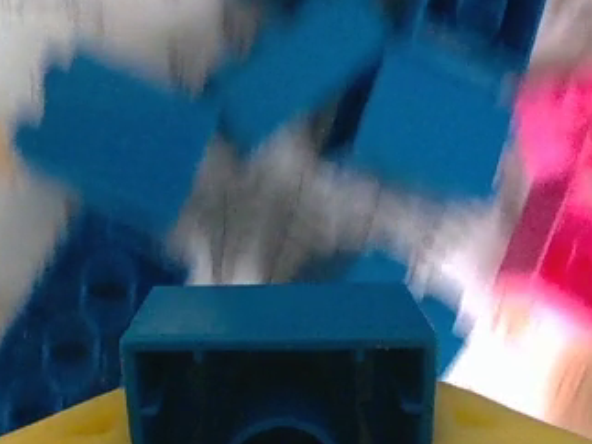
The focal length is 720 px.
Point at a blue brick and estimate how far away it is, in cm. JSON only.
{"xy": [279, 400], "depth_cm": 7.2}
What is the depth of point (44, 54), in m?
0.19
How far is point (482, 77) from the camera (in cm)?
18.2
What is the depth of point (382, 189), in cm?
21.0
